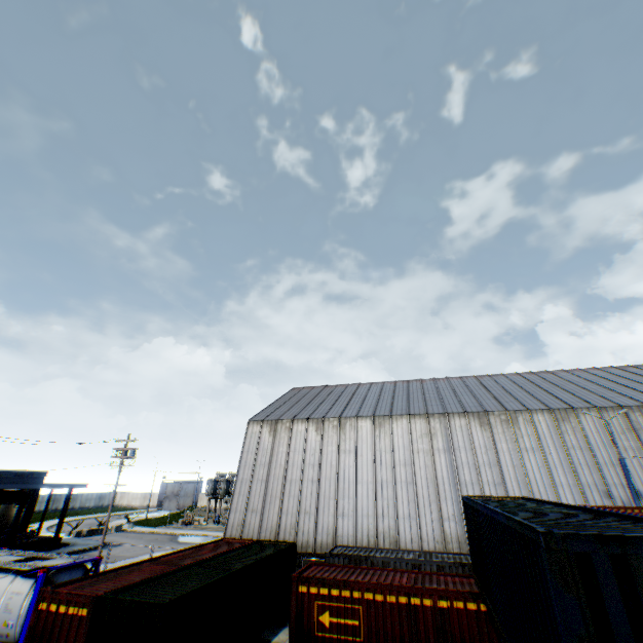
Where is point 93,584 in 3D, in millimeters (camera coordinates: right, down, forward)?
(-8618, 10021, 12383)

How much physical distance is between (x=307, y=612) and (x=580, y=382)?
98.1 feet

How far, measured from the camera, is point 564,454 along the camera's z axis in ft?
73.4

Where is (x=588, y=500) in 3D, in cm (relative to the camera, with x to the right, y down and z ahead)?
(1654, 1123, 2056)

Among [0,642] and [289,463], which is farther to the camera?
[289,463]

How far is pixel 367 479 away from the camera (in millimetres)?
24749

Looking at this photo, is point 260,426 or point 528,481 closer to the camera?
point 528,481

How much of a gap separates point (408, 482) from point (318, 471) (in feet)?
22.3

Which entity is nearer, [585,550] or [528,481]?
[585,550]

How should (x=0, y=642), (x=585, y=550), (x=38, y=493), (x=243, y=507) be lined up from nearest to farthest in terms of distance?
(x=585, y=550), (x=0, y=642), (x=243, y=507), (x=38, y=493)

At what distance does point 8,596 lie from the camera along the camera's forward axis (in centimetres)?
1392

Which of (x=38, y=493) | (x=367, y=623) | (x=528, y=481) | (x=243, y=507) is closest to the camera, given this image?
(x=367, y=623)

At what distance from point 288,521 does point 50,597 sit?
15640 mm

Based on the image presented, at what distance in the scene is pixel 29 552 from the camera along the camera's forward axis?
56.5 feet

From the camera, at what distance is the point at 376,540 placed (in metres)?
22.1

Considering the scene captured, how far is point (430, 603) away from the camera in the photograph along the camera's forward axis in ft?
40.0

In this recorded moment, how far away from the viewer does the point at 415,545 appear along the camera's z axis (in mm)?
21492

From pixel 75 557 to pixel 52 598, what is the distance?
597cm

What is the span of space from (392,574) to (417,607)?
210 centimetres

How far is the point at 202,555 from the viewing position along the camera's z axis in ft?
57.1

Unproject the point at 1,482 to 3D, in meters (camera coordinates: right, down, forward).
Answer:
(-31.73, 16.08, 32.36)

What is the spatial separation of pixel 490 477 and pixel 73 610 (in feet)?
76.0

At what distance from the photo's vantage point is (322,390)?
129 feet
